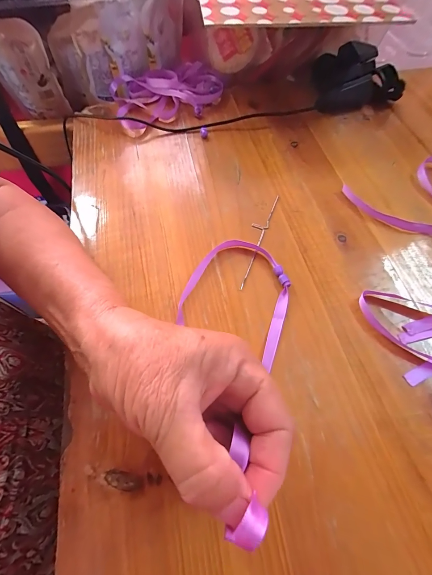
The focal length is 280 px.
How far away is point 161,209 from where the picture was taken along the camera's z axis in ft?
1.000

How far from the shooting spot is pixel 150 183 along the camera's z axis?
12.72 inches

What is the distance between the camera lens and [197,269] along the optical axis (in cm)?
26.1

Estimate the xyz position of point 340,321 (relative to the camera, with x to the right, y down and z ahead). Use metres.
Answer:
(0.108, 0.030, 0.243)

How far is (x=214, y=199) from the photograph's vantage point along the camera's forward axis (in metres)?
0.313

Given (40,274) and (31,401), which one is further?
(31,401)

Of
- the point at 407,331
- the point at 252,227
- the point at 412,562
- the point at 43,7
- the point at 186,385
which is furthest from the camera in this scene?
the point at 43,7

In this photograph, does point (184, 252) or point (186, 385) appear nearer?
point (186, 385)

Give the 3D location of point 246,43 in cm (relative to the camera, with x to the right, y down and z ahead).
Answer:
(4.5, -35.8, 41.0)

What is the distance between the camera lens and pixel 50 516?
241 millimetres

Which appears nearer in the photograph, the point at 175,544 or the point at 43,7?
the point at 175,544

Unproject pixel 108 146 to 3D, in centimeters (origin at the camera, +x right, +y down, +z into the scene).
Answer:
(-13.8, -18.2, 36.1)

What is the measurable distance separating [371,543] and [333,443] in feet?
0.178

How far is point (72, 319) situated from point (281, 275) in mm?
173

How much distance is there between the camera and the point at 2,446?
0.713 ft

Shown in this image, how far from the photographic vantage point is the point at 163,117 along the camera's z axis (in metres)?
0.381

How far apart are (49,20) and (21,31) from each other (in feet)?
0.135

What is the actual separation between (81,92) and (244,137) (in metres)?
0.282

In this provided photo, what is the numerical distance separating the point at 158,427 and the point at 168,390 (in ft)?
0.048

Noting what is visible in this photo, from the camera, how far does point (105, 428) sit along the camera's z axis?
0.666 ft

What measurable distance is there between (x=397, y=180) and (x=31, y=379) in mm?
461

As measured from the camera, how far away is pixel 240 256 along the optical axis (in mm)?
274

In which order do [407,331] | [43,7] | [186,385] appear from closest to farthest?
[186,385], [407,331], [43,7]
